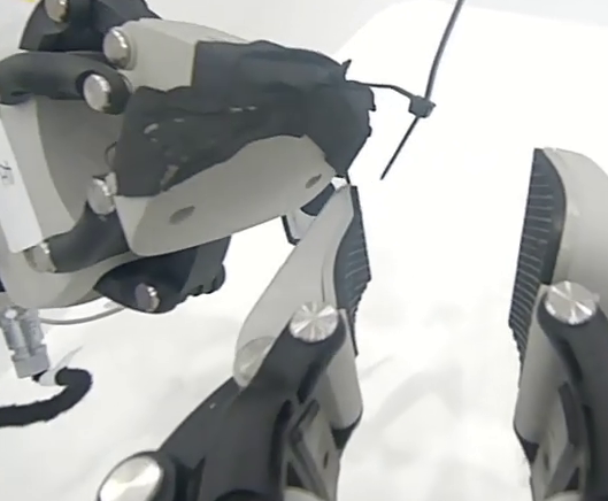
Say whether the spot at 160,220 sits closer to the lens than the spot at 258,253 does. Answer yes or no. yes
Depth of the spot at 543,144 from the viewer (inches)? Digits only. 14.0
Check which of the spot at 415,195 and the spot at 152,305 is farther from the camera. spot at 415,195
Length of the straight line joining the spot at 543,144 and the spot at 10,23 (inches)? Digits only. 129.6
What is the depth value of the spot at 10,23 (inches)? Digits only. 117.6
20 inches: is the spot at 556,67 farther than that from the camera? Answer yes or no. no
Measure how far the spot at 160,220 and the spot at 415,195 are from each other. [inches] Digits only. 11.7
